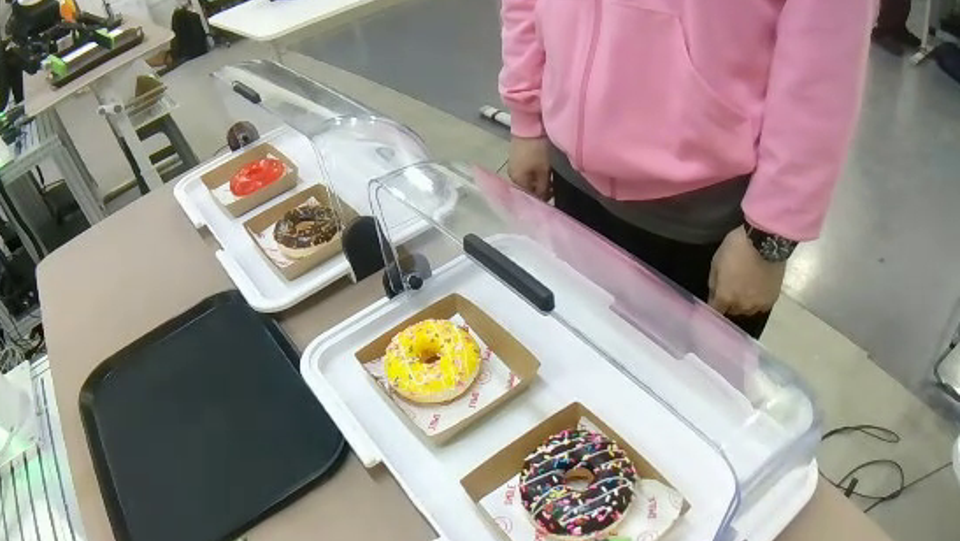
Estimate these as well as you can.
Of the sprinkle donut @ (x=580, y=476) and the yellow donut @ (x=430, y=362), how many sit further right in the photo than the yellow donut @ (x=430, y=362): none or one?
1. one 2. none
1.
If a horizontal line sweeps up the photo from its bottom edge, which would it touch first, the sprinkle donut @ (x=580, y=476) or the yellow donut @ (x=430, y=362)?
1. the yellow donut 2. the sprinkle donut
2.
Suppose the image is rotated 180 degrees. Which of the yellow donut @ (x=430, y=362) or the sprinkle donut @ (x=580, y=476) would end up nearer the top edge?
1. the yellow donut 2. the sprinkle donut
2.
